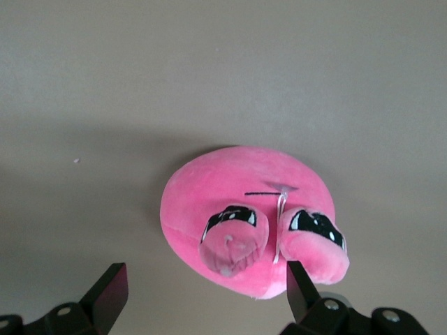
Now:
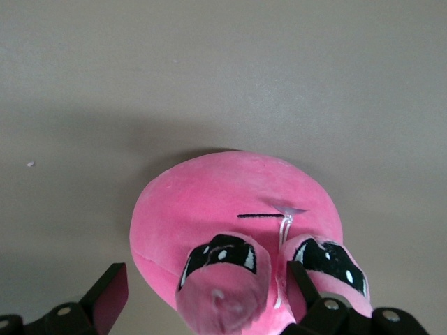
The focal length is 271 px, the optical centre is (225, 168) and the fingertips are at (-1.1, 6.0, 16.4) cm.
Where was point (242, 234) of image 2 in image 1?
[247, 205]
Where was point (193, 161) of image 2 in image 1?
[210, 154]
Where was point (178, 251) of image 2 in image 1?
[199, 221]
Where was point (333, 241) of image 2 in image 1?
[320, 212]
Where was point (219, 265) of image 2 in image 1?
[229, 221]
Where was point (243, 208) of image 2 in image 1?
[249, 188]
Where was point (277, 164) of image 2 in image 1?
[278, 155]
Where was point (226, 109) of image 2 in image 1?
[237, 112]
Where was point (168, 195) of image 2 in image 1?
[191, 179]
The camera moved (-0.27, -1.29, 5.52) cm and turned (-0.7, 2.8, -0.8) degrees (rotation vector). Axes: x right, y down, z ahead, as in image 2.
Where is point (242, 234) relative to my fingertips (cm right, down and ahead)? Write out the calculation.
Match in image 1: (247, 205)
Lens distortion: small
Without the rotation = (247, 205) rotated by (0.7, -2.8, 0.8) degrees = (233, 202)
Disparity in y = 202 − 234 = -32 px
Pixels from centre = 202 − 168 = 34 px
Depth = (focal length × move down − pixels from centre × move ahead) ÷ disparity = (271 × (-1.29) − 34 × 5.52) ÷ (-32) = (-349.59 − 187.68) ÷ (-32) = -537.27 ÷ (-32) = 16.8 cm
Right of the camera = (x − centre x) × depth ÷ focal length = (242 − 225) × 16.8 ÷ 271 = 1.1 cm
Down from the camera = (y − centre y) × depth ÷ focal length = (234 − 168) × 16.8 ÷ 271 = 4.1 cm
From the fingertips = (right, down, depth) − fingertips = (1.1, 4.1, 16.8) − (-1.1, 6.0, 16.4) = (2.2, -1.9, 0.4) cm
If I closed now, would that point be between the fingertips? no
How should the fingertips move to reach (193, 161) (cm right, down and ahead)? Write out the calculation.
Match in image 1: (210, 154)
Lens distortion: small
Without the rotation = (210, 154) rotated by (0.7, -2.8, 0.8) degrees = (197, 150)
Disparity in y = 150 − 161 = -11 px
Pixels from centre = 150 − 168 = -18 px
Depth = (focal length × move down − pixels from centre × move ahead) ÷ disparity = (271 × (-1.29) − (-18) × 5.52) ÷ (-11) = (-349.59 − (-99.36)) ÷ (-11) = -250.23 ÷ (-11) = 22.7 cm
Right of the camera = (x − centre x) × depth ÷ focal length = (193 − 225) × 22.7 ÷ 271 = -2.7 cm
Down from the camera = (y − centre y) × depth ÷ focal length = (161 − 168) × 22.7 ÷ 271 = -0.6 cm
From the fingertips = (right, down, depth) − fingertips = (-2.7, -0.6, 22.7) − (-1.1, 6.0, 16.4) = (-1.6, -6.6, 6.3) cm
If I closed now, would that point be between the fingertips? no
